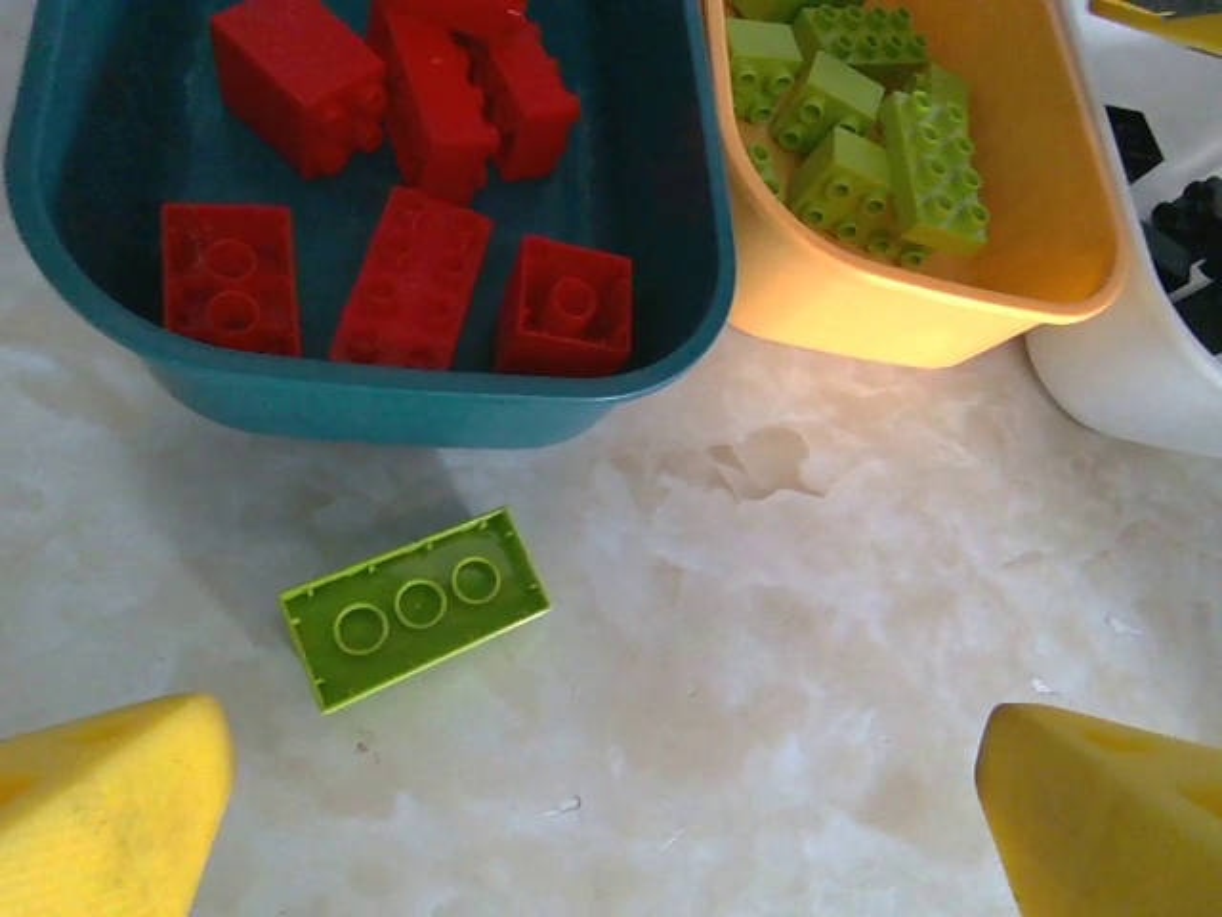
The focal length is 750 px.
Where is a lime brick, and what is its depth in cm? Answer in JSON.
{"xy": [833, 96], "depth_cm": 28.9}
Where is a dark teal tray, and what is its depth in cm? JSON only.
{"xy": [121, 132], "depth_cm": 19.2}
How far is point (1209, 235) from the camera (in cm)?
35.6
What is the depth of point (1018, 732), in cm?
8.6
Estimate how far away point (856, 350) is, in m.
0.28
